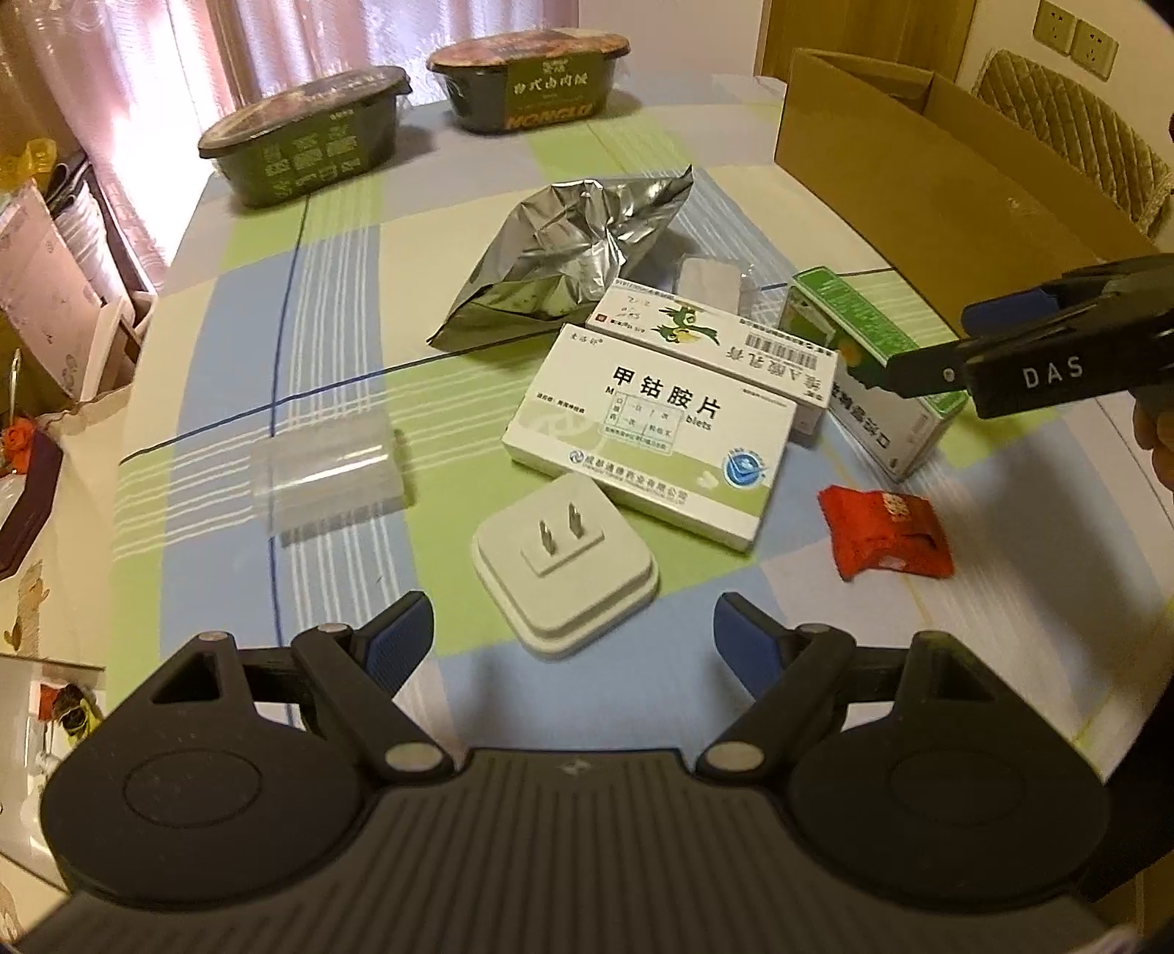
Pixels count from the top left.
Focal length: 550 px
(1) Looking from the camera, where would a wedge on the red packet located at column 885, row 533 stop it from drifting sideways into the white plug adapter, right or left?
Solution: left
(2) Which side edge of the image is the red packet located at column 885, row 533 close to, right or left?
Solution: right
